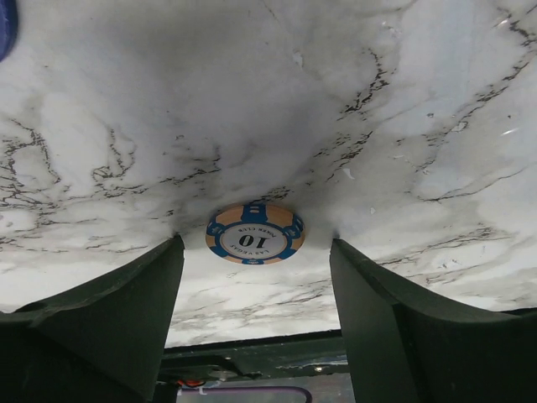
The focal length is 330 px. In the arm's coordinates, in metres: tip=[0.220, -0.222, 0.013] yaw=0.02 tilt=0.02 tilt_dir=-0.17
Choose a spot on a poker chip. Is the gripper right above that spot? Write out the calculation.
Poker chip: at (248, 234)
Spot straight below the gripper: (256, 246)
Error right in the image: about -0.002 m
Error up in the image: about 0.018 m
Image right, in the arm's axes = (cos(yaw), sin(yaw)) = (cos(0.02), sin(0.02)) = (1.000, 0.020)
Image up, in the arm's axes = (-sin(yaw), cos(yaw)) = (-0.020, 1.000)
Move = error right * image right + error up * image up = -0.002 * (1.000, 0.020) + 0.018 * (-0.020, 1.000) = (-0.002, 0.018) m
New position = tip + move = (0.220, -0.222) + (-0.002, 0.018) = (0.218, -0.204) m
Length of the move = sqrt((-0.002)^2 + 0.018^2) = 0.018 m
Lined up (within 0.02 m)? 0.018 < 0.02, so yes
